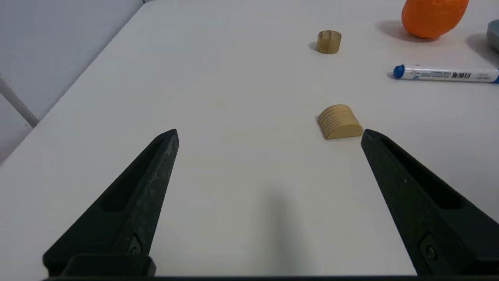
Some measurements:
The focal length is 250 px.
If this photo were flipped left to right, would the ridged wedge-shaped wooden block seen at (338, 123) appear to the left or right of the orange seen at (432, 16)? right
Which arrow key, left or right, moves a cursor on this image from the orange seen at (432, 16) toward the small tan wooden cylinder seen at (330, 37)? left
